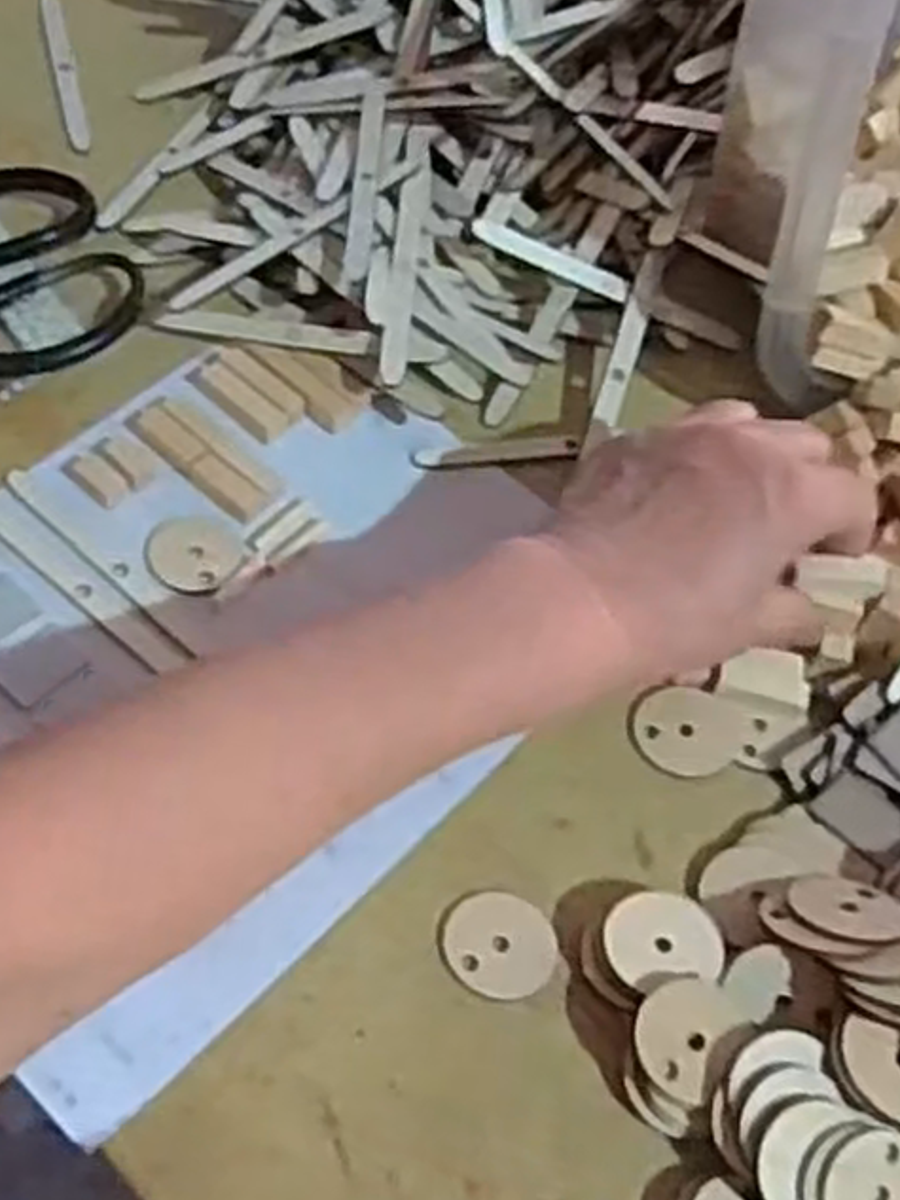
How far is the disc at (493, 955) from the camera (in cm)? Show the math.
Opposite edges: (438, 948), (560, 948)
Actual size ≈ 3.7 cm
Size in pixels = 560 − 438 = 122 px
Focal length ≈ 1340 px
Depth = focal length × actual size ÷ size in pixels = 1340 × 3.7 ÷ 122 = 40.6 cm
